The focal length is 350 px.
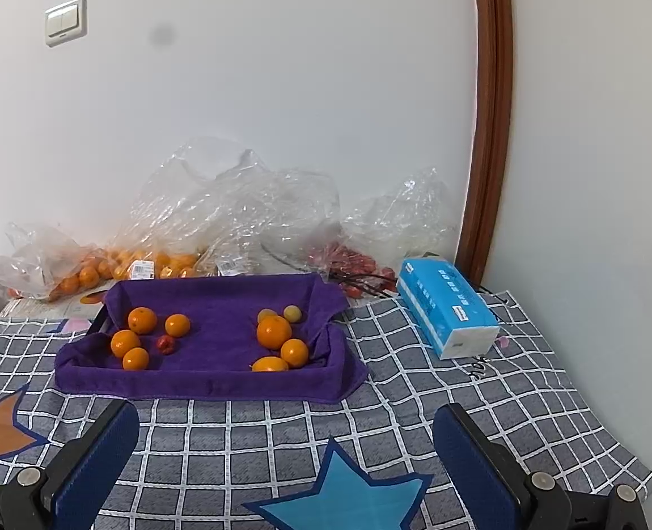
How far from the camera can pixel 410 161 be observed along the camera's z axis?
0.650m

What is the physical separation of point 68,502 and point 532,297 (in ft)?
2.199

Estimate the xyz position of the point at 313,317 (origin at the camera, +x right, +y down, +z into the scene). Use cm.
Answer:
(-1.6, 7.0, 46.2)

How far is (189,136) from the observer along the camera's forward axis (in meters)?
0.558

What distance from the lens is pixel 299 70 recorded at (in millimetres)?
540

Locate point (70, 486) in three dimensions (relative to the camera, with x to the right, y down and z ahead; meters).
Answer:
(-0.057, 0.048, 0.051)

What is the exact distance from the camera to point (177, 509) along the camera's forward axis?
0.225 metres

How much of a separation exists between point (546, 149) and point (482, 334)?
0.349m

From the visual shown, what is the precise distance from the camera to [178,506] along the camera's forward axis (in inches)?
8.98

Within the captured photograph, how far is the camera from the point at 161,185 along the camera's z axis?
0.515 metres

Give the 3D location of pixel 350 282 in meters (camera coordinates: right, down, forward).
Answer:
(0.039, 0.027, 0.550)

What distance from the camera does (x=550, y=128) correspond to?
47.2cm

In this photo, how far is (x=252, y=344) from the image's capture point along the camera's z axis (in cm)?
43.0

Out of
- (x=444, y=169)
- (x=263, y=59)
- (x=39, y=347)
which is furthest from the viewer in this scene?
(x=444, y=169)

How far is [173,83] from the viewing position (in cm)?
50.7

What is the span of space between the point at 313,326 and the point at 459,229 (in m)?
0.454

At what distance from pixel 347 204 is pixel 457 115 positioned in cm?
29.5

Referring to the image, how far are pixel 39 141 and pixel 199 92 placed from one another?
13.31 inches

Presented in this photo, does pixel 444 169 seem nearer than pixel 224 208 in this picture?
No

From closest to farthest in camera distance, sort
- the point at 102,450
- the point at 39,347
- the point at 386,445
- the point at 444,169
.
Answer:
the point at 102,450, the point at 386,445, the point at 39,347, the point at 444,169

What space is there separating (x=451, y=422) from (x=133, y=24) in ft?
2.261

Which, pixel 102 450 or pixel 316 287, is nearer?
pixel 102 450

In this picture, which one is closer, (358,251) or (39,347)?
(39,347)
